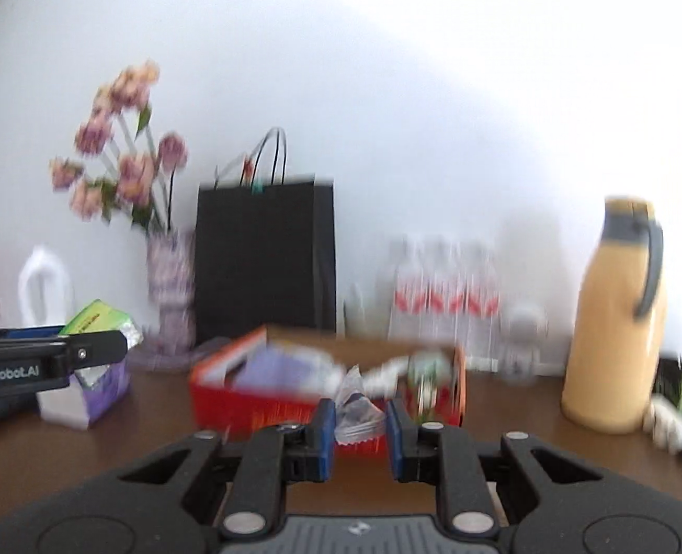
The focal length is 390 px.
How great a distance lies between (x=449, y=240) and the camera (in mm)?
654

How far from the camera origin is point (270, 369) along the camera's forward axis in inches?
20.51

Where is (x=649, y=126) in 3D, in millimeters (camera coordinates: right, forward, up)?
(568, 521, 303)

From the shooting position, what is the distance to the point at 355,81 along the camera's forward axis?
68.0 cm

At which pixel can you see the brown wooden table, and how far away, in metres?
(140,442), 0.402 metres

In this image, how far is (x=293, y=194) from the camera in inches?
24.81

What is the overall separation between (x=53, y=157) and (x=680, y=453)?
1629 millimetres

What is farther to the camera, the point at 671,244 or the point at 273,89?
the point at 273,89

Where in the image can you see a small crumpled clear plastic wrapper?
(356,408)

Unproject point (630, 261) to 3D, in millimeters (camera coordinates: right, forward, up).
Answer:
(367, 398, 30)

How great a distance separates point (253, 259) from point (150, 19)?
78.6 centimetres

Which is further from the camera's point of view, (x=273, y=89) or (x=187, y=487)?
(x=273, y=89)

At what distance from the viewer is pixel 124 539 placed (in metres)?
0.043

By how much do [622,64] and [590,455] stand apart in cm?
69.1

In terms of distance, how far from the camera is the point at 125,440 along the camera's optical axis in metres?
0.400

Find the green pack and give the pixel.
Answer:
(98, 318)

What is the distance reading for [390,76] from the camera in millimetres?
660

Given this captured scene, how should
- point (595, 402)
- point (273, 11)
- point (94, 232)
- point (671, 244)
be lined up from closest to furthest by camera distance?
point (595, 402) → point (671, 244) → point (273, 11) → point (94, 232)

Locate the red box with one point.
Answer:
(327, 388)

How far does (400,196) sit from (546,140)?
0.289 metres

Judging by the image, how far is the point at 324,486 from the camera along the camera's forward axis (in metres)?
0.344
